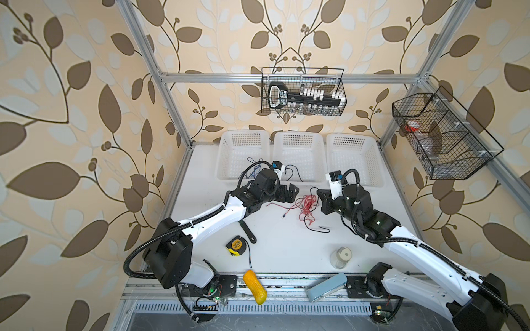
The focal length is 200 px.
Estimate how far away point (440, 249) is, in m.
0.841
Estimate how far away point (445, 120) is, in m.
0.765
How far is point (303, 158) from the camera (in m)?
1.149
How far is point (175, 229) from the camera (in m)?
0.434
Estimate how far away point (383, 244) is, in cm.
54.0
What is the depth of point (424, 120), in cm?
87.7
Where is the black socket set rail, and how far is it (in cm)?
(279, 96), 85.5 cm
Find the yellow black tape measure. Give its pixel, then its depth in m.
(238, 245), 0.819 m
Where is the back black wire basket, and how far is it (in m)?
(285, 90), 0.832 m
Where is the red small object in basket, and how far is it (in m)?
(414, 129), 0.822 m
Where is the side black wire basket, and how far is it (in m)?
(450, 145), 0.736 m
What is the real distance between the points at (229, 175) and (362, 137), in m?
0.754
